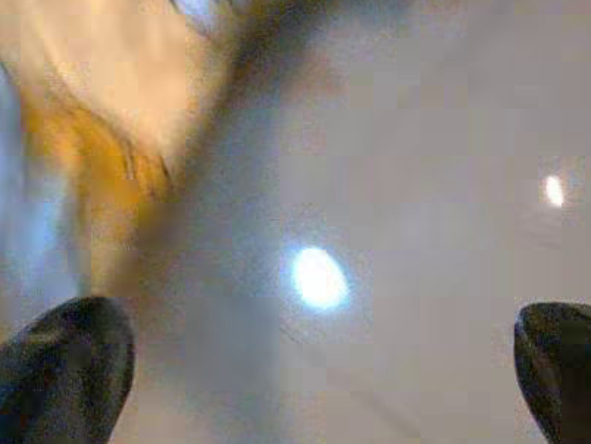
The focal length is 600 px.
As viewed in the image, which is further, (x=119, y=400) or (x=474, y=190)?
(x=474, y=190)

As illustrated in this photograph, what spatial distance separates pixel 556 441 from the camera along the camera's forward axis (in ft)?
0.314

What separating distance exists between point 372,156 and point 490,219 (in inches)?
7.31

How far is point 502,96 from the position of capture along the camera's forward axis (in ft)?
2.926

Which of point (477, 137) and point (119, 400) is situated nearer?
point (119, 400)

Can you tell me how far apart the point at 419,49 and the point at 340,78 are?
12.8 cm

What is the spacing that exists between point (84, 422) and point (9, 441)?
0.068 ft

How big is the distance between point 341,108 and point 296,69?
8.9cm

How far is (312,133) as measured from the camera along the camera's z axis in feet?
2.842

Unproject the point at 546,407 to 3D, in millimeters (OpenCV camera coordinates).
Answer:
(41, 31, 97)

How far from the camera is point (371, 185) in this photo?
84.7 centimetres

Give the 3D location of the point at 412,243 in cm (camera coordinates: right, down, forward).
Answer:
(16.0, 3.1, 82.5)

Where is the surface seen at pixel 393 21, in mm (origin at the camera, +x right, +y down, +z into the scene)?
(145, -298, 921)

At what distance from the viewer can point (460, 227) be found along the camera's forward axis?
83.4 cm

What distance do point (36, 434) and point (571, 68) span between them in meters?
0.983

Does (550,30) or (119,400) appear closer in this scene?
(119,400)

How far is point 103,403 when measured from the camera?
90 mm

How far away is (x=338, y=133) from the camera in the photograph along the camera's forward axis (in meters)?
0.868

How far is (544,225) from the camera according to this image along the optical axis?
839 mm

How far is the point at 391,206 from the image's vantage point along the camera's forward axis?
839 mm

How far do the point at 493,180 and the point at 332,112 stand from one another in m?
0.246
